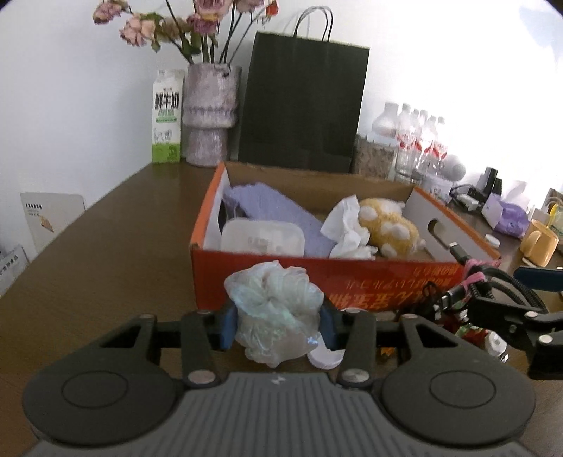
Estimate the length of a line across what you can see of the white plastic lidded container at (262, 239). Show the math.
Physical size ~ 6.4 cm
Edges: (222, 234), (304, 239)
Size in the image = sqrt((304 - 222)**2 + (239 - 234)**2) = 82 px
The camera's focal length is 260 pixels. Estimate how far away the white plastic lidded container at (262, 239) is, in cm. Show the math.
Distance = focal length * physical size / size in the image = 260 * 6.4 / 82 = 20.3 cm
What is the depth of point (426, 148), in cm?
60.7
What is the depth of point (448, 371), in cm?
5.2
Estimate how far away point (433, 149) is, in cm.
60.9
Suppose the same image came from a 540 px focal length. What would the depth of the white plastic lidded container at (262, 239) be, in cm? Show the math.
Distance = focal length * physical size / size in the image = 540 * 6.4 / 82 = 42.1 cm
